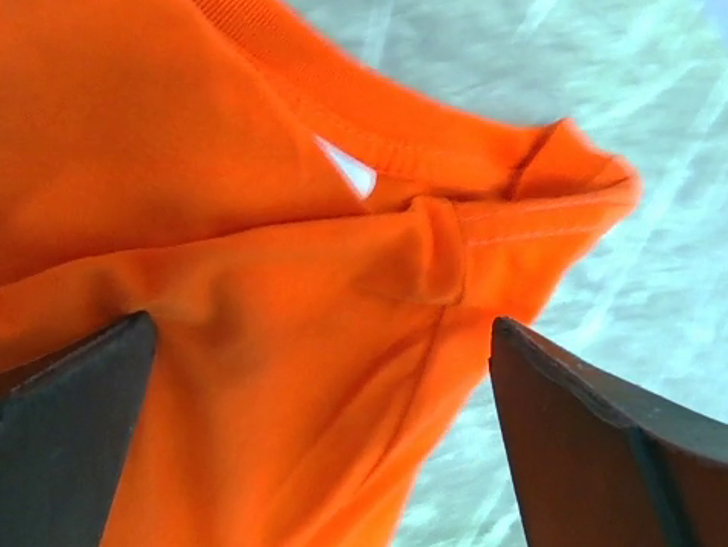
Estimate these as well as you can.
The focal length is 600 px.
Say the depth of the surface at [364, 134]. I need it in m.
Roughly 0.169 meters.
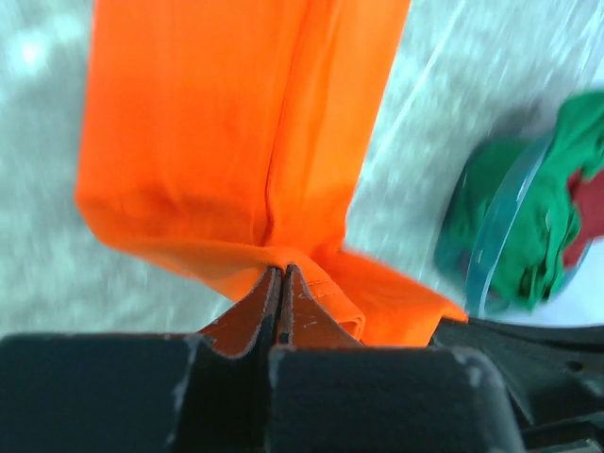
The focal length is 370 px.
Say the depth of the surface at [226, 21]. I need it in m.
Roughly 0.218 meters.
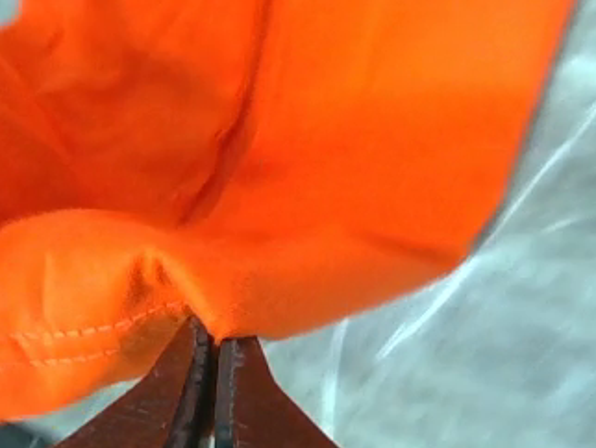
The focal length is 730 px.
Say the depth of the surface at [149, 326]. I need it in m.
Roughly 0.147 meters.
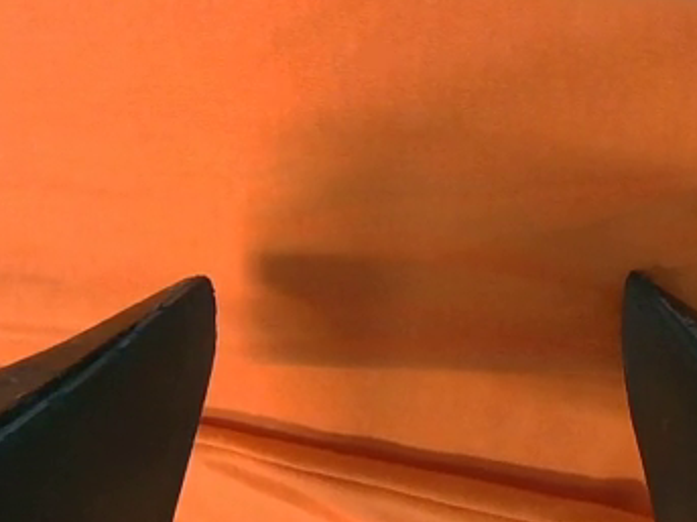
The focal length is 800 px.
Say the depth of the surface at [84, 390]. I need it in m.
Roughly 0.102 meters.
